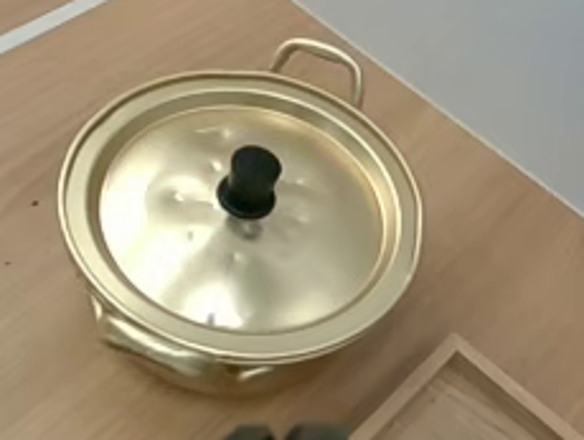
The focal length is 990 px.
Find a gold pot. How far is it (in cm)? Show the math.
Position in the image: (242, 214)
Opposite edges: (88, 280), (406, 164)
Size in the image = sqrt((406 - 88)^2 + (280 - 164)^2) = 338 px
True size: about 16.4 cm
Depth = focal length * true size / size in the image = 990 * 16.4 / 338 = 48.0 cm
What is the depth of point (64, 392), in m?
0.46
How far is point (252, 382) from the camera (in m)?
0.46
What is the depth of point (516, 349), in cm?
53.6
